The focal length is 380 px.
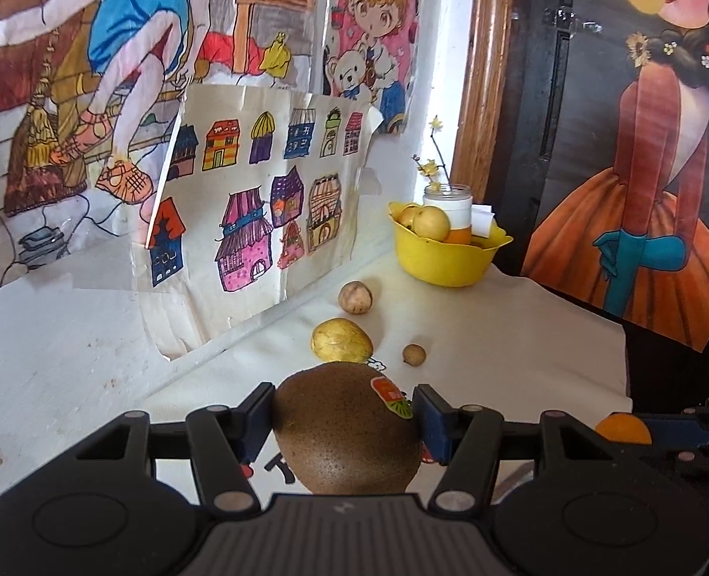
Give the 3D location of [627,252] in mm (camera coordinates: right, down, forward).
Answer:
(660, -91, 737)

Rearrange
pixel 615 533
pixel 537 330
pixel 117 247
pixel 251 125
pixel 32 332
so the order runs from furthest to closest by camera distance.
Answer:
1. pixel 537 330
2. pixel 251 125
3. pixel 117 247
4. pixel 32 332
5. pixel 615 533

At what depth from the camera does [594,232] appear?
774 millimetres

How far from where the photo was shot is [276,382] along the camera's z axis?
40.0 centimetres

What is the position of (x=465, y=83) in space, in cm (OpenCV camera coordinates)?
(20.9, -38.5, 61.6)

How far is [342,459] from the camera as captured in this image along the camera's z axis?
4.52 inches

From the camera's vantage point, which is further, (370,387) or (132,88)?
(132,88)

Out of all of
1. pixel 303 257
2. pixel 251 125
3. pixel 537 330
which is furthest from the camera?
pixel 537 330

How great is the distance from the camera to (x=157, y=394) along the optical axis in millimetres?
350

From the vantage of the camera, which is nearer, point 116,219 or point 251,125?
point 116,219

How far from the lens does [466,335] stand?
51.8cm

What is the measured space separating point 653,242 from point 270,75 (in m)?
0.879

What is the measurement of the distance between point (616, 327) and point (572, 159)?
1.321ft

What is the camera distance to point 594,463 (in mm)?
62

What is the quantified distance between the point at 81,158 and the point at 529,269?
951mm

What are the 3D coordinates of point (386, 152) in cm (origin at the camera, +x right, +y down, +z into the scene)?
(5.5, -22.6, 60.3)

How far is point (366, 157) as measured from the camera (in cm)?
56.2

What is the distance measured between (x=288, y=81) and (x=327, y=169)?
142mm

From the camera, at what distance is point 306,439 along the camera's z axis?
120 mm

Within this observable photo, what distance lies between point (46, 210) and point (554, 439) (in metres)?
0.319

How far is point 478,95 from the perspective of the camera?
0.609 m

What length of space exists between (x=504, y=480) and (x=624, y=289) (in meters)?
0.746
